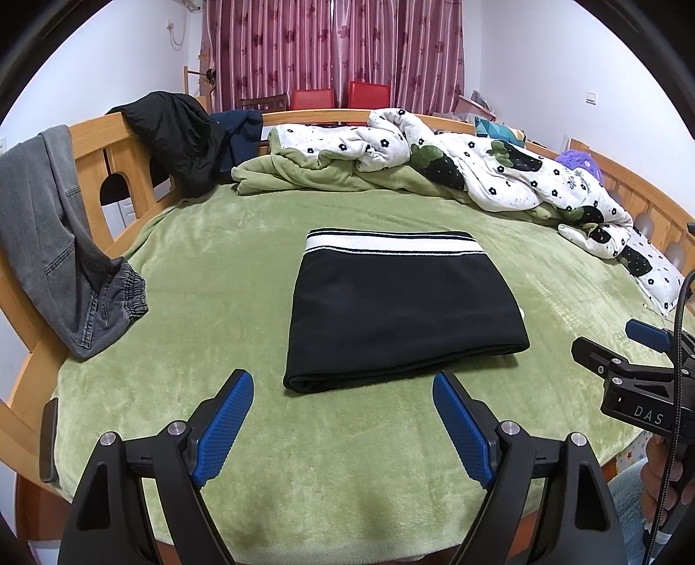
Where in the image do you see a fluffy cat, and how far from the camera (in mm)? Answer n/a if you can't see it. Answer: n/a
